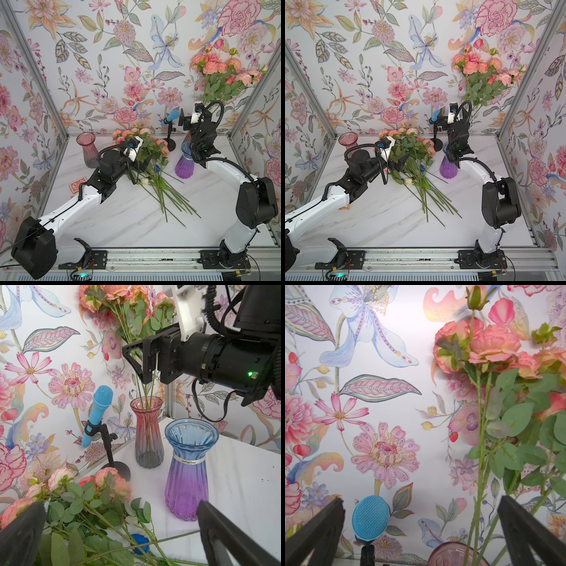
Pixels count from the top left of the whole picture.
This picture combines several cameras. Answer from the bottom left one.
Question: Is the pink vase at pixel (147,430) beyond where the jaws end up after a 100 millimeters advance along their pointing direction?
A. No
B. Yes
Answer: B.

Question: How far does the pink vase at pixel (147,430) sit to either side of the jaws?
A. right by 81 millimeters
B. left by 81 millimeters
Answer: A.

